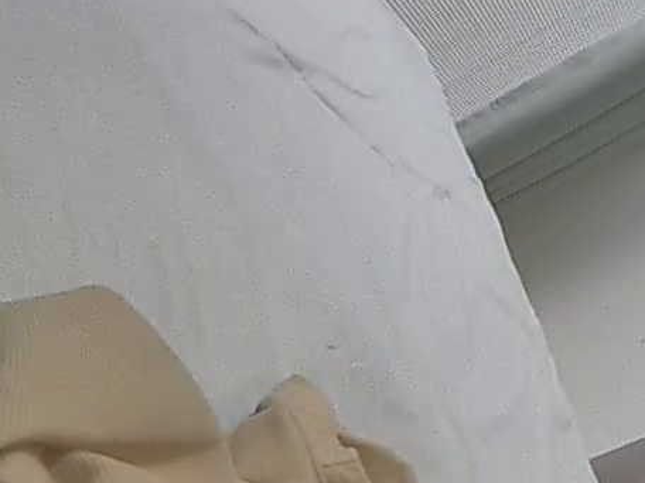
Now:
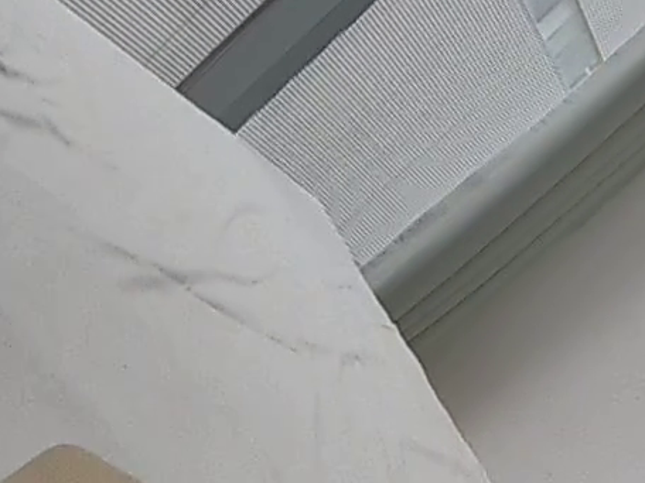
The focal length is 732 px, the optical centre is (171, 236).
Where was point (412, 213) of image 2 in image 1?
[509, 83]
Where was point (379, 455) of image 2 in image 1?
[458, 284]
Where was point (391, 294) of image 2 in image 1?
[480, 153]
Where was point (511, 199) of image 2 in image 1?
[616, 84]
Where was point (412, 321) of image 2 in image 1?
[497, 184]
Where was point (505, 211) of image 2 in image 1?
[608, 95]
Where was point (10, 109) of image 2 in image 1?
out of view
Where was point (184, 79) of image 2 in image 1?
out of view
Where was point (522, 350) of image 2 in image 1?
[597, 240]
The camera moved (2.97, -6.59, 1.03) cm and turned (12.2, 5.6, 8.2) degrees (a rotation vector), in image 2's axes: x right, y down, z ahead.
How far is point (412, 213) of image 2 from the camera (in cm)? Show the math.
In image 1: (509, 83)
Lens distortion: too large to triangulate
Depth by eye ~ 194.7 cm
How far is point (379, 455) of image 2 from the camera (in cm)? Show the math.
In image 1: (458, 284)
Lens distortion: too large to triangulate
Depth by eye ~ 80.9 cm
